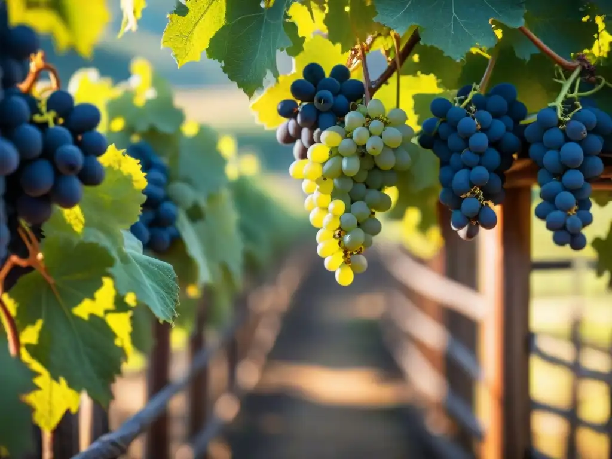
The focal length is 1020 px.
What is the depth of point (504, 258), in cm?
147.9
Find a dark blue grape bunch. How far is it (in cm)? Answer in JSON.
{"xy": [474, 152], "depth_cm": 92.7}
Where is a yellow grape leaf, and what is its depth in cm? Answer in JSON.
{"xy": [285, 81], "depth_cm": 104.6}
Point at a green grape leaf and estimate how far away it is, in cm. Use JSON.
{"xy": [60, 321], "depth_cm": 90.2}
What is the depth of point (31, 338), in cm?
92.1
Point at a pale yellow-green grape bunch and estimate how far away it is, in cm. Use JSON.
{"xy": [353, 183], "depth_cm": 92.1}
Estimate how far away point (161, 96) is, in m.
1.318
